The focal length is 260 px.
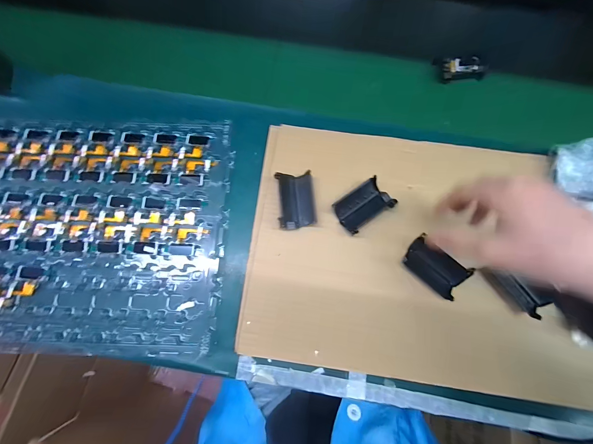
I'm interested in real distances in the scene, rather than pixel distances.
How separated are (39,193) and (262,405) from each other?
42.7cm

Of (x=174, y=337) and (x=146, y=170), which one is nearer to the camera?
(x=174, y=337)

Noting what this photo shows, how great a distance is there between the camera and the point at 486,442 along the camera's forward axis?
0.490m

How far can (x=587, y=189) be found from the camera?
0.322 meters

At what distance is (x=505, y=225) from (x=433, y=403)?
22.2cm

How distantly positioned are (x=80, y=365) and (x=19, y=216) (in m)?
0.509

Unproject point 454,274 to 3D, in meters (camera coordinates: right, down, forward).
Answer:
(0.190, 0.064, 0.315)

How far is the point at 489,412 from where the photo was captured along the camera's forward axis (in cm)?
29.8

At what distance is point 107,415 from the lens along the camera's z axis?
71.9 cm

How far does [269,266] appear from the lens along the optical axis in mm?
320

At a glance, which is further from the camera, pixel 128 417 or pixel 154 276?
pixel 128 417

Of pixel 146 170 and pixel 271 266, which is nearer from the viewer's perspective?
pixel 271 266

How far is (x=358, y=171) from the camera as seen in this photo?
0.360 meters

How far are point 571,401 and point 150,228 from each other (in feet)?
1.735

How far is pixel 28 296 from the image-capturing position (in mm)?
314

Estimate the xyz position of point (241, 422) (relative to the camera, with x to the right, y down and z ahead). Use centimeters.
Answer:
(-7.9, 29.0, 37.6)

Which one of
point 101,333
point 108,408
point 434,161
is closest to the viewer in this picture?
point 101,333

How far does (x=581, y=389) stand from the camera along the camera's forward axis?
282mm

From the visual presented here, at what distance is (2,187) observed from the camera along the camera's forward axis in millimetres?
346

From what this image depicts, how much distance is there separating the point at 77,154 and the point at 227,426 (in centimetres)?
44.4

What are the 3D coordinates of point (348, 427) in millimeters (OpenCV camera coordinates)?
(72, 286, 362)

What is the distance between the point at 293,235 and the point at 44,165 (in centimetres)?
35.2

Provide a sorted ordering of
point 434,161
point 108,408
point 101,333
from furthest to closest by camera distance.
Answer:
point 108,408
point 434,161
point 101,333
